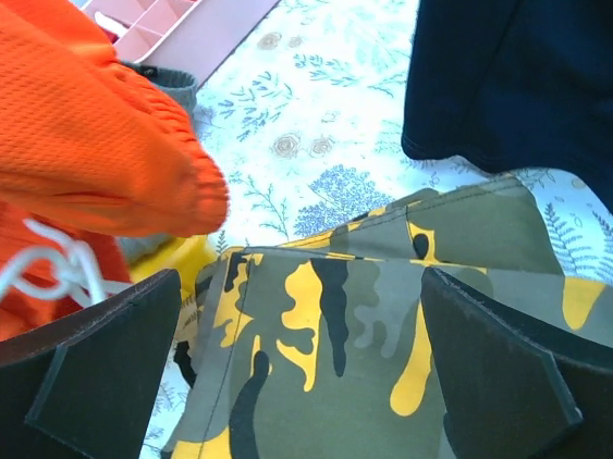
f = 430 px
Compared to the spot at pixel (196, 339), how much farther from the lens is the spot at pixel (387, 92)?
A) 189 millimetres
B) 93 millimetres
C) 386 millimetres
D) 787 millimetres
B) 93 millimetres
Compared to the spot at pixel (354, 333), how much farther from the lens is the spot at pixel (304, 47)?
A) 109 millimetres
B) 223 millimetres
B) 223 millimetres
distance from the spot at pixel (350, 62) to the spot at pixel (304, 47)?
A) 145 millimetres
B) 38 millimetres
C) 74 millimetres
D) 19 millimetres
C) 74 millimetres
What's the distance to the spot at pixel (166, 44) from the camera position?
A) 480 millimetres
B) 208 millimetres
C) 316 millimetres
A) 480 millimetres
Tell me how far into the scene the spot at pixel (176, 69) sits, measured from the camera.
A) 1103 millimetres
B) 234 millimetres
C) 508 millimetres
D) 107 millimetres
C) 508 millimetres
I want to know how far the spot at pixel (350, 62) is from the camera.
A) 472 millimetres
B) 162 millimetres
C) 277 millimetres
A) 472 millimetres
